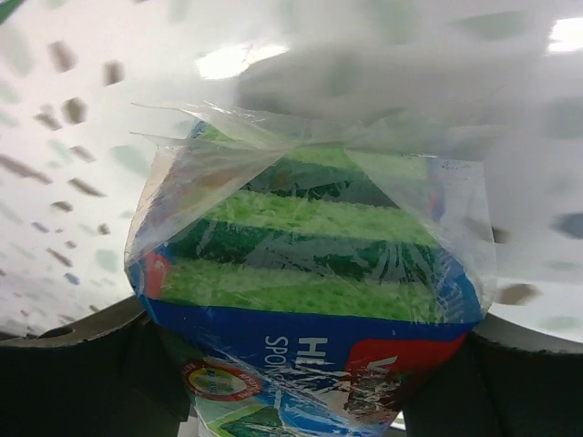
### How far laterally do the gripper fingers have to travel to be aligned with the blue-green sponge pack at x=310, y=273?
0.4 cm right

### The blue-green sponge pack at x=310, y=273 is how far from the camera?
About 7.1 cm

